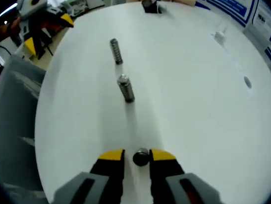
Please tell me the depth of the spot at column 114, row 81 as seen from the camera. I need it in inches.

Around 7.4 in

Estimate how far from the lens the bench at column 200, row 102 is. I need it in inches.

Around 6.2 in

i need the depth for the spot at column 96, row 133
I need it in inches.

Around 6.0 in

Work out how far the metal pin at column 141, row 157 is from the camera's viewpoint. I need it in inches.

Around 4.1 in

Work out how far the spot at column 164, row 65 is from the camera's viewpoint. I need it in inches.

Around 7.6 in

Judging from the image, how far is the bench at column 200, row 102 from the metal pin at column 141, row 157 (inches)?

Around 5.3 in

